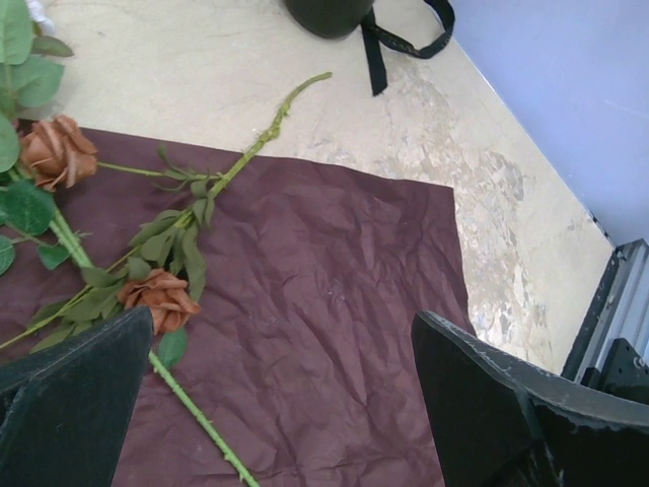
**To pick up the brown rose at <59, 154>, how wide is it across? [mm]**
40 millimetres

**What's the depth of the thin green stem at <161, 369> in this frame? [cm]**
29.7 centimetres

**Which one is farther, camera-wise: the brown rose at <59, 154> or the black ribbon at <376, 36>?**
the black ribbon

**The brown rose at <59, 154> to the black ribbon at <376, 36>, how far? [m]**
0.413 metres

